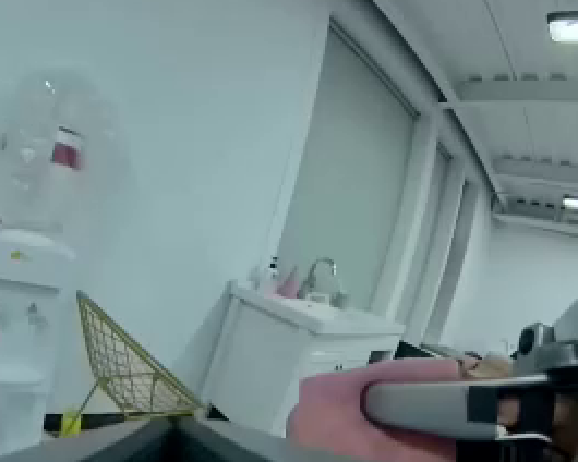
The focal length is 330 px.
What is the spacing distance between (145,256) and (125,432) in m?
1.161

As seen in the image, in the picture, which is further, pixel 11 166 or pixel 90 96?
pixel 90 96

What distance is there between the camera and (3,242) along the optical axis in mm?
591

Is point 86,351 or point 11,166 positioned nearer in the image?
point 11,166

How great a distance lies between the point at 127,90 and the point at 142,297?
0.779 metres

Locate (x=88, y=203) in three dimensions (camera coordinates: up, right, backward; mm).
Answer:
(104, -651, -951)

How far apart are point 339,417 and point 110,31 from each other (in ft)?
4.157

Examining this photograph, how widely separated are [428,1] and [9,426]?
3046 mm

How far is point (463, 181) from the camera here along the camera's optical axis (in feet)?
11.839

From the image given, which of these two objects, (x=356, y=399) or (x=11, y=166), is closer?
(x=356, y=399)

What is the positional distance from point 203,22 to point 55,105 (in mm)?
764

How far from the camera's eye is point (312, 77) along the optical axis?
1.709 meters

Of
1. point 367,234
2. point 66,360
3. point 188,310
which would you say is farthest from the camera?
point 367,234

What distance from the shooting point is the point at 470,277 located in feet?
13.384

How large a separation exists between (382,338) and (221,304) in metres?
0.842

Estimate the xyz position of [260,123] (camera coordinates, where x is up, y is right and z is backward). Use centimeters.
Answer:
(48.5, -11.0, -147.9)

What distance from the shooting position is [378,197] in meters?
2.571

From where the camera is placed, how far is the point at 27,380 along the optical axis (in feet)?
2.113

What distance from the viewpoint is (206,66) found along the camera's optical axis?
123.4 centimetres

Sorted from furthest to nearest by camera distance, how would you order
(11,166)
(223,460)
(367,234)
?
(367,234)
(11,166)
(223,460)

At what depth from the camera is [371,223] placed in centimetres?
255.1

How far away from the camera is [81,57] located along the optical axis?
0.883 meters

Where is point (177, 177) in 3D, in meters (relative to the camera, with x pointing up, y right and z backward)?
(0.211, -0.410, -1.202)
